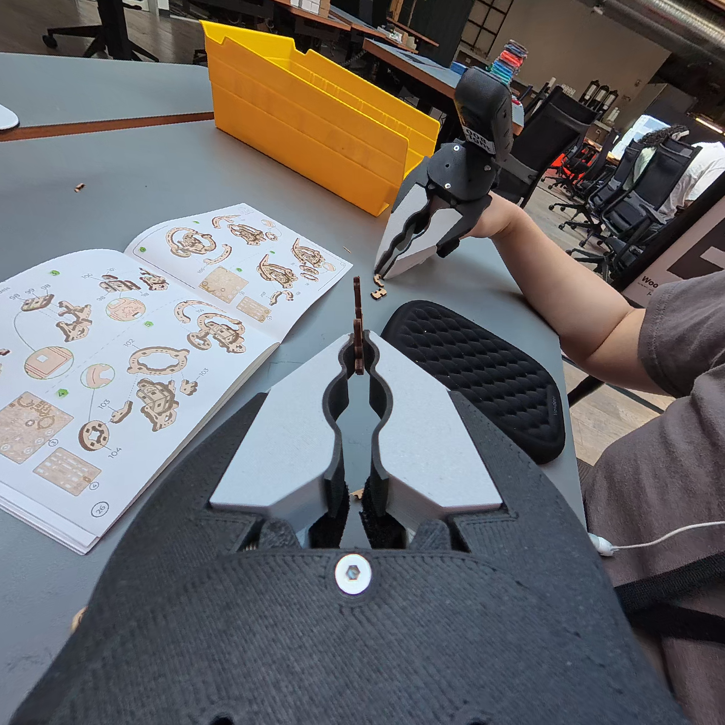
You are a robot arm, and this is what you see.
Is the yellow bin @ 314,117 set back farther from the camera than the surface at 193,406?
Yes.
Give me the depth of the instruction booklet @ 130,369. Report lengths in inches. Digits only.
6.8
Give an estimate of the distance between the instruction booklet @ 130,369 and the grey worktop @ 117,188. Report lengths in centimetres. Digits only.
21.7
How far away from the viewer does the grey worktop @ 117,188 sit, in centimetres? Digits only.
27.9
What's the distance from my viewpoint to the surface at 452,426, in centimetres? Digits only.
8.3
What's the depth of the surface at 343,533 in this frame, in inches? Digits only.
6.6
